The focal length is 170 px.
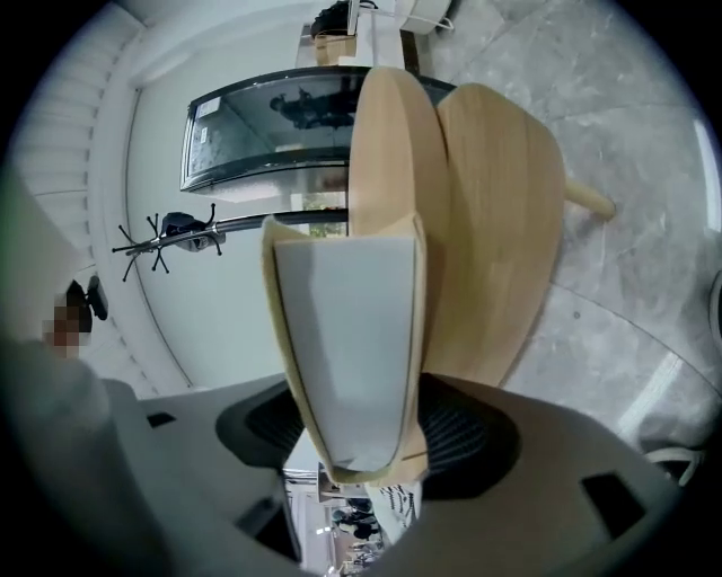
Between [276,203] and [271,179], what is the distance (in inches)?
20.44

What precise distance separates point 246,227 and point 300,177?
0.278m

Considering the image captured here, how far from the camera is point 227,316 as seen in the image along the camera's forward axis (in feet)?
3.938

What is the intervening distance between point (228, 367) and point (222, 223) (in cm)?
162.2

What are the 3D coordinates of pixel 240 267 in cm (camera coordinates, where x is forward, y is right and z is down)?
(108.0, -88.8, -16.1)

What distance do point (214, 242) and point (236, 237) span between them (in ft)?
1.570

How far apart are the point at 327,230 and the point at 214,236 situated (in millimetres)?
904

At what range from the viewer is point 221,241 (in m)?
0.644

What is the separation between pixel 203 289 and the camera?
1.088m

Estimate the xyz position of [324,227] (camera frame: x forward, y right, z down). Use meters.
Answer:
(1.361, -0.326, -0.526)

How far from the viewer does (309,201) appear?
1107 millimetres

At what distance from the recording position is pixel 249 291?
1.154 m

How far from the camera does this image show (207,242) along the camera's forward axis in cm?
62.6

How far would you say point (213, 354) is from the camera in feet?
4.345

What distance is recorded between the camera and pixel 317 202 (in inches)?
44.60

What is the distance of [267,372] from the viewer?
1.469 meters

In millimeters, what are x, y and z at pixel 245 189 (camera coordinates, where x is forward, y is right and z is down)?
(575, -497, -422)
